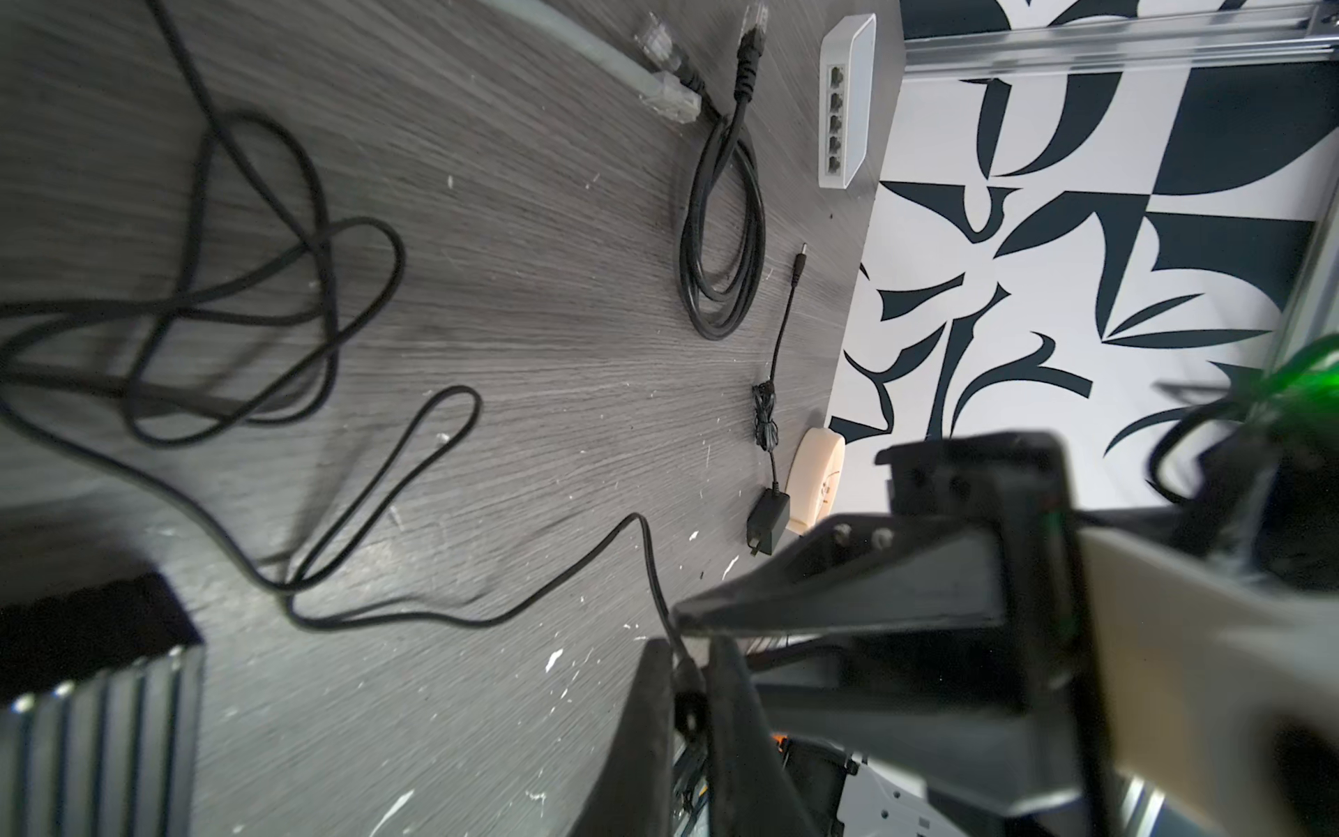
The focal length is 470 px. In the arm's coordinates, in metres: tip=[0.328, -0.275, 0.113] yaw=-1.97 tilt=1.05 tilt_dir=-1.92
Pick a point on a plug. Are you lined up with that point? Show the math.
Plug: at (769, 515)
Going straight down, the gripper lands at: (392, 512)
Offset right in the image: about 0.301 m
Offset up in the image: about -0.192 m
Image right, in the arm's axes = (cos(yaw), sin(yaw)) = (cos(-1.97), sin(-1.97)) = (-0.389, -0.921)
Image up, in the arm's axes = (-sin(yaw), cos(yaw)) = (0.921, -0.389)
Move = offset right * image right + offset up * image up = 0.301 * (-0.389, -0.921) + (-0.192) * (0.921, -0.389) = (-0.294, -0.203) m
Goal = tip + move = (0.328, -0.275) + (-0.294, -0.203) = (0.034, -0.478) m
Distance to move = sqrt((-0.294)^2 + (-0.203)^2) = 0.357 m
Lined up (within 0.02 m)? 0.357 >= 0.02, so no
